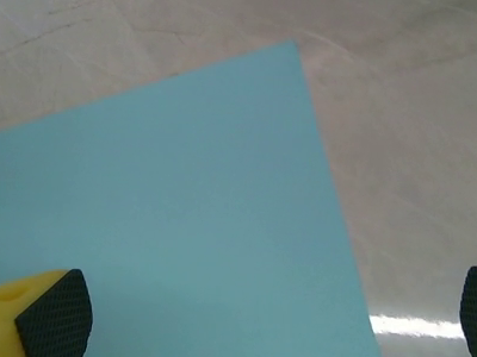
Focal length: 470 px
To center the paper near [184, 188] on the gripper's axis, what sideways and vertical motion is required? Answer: It's 3.2 centimetres to the left and 2.8 centimetres down.
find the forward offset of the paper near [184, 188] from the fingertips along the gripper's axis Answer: 7.5 centimetres from the fingertips.
